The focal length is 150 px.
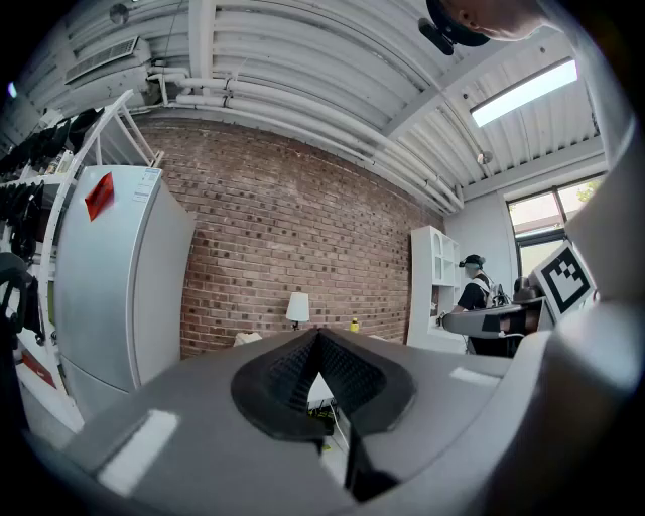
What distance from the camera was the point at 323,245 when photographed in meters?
1.269

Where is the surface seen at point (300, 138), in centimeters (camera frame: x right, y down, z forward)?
(-20.8, -118.2, 129.7)

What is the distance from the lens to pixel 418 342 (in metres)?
1.404

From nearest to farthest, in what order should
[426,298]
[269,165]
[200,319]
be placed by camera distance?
1. [200,319]
2. [269,165]
3. [426,298]

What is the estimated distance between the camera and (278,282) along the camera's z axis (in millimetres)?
1077

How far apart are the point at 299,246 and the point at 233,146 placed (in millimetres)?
1049

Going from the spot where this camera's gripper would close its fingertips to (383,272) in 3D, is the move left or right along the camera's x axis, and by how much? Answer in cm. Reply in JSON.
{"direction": "right", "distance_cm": 64.1}

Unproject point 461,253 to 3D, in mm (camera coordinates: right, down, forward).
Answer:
(2352, -50, 2048)

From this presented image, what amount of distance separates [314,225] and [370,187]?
0.893 metres

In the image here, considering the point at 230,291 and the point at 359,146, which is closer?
the point at 230,291

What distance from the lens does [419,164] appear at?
1.456 m

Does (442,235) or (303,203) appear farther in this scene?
(442,235)

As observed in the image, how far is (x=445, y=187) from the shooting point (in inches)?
67.27

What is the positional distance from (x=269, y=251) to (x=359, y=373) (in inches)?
42.92

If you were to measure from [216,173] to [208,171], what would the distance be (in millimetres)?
71

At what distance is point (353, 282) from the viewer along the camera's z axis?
4.432 ft

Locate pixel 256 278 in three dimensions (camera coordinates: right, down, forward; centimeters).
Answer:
(-45.6, 15.6, 101.5)

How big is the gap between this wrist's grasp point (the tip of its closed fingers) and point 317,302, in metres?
1.123

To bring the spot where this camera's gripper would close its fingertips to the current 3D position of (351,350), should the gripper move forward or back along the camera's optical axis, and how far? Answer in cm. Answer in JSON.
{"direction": "back", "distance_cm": 3.4}

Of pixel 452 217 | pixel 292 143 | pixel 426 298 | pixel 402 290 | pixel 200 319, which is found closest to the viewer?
pixel 200 319

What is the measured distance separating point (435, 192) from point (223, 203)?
2.589 meters

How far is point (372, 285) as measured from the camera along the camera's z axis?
4.747ft

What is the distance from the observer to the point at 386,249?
5.236 feet

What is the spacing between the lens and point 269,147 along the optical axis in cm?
116.8

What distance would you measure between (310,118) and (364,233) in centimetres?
118.7

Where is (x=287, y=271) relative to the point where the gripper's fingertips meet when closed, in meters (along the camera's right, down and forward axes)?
(-0.261, 0.060, 1.005)
